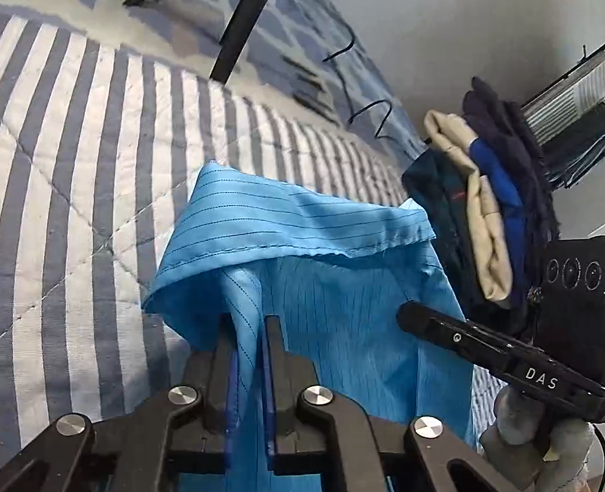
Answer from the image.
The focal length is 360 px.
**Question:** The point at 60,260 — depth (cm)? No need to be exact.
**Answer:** 12

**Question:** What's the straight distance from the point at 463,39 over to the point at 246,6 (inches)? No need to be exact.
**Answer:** 71

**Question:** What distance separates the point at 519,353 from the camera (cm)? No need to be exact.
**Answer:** 15

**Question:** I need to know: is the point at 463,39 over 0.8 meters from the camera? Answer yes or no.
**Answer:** yes

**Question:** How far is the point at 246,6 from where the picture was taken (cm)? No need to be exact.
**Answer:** 24

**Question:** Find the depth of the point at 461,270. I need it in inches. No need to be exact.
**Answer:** 16

